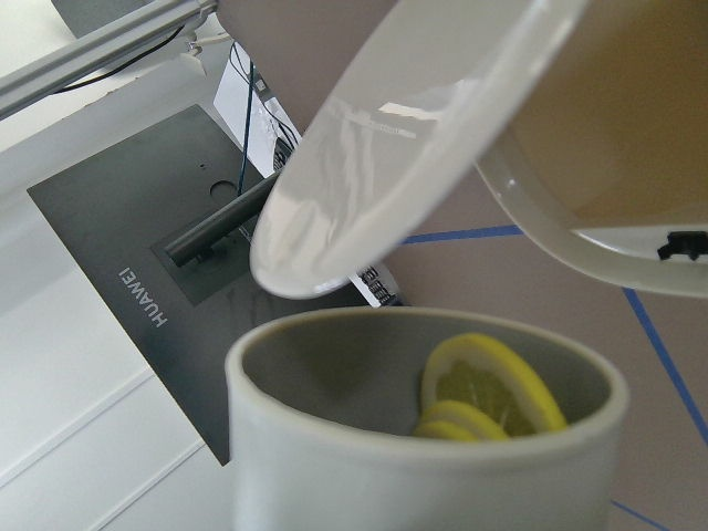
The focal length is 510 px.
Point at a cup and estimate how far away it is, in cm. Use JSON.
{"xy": [325, 381], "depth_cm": 14.9}
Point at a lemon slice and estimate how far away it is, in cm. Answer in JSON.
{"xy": [472, 370], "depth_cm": 13.5}
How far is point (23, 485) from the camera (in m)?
2.229
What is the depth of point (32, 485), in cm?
224.1
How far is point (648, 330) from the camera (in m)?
0.388
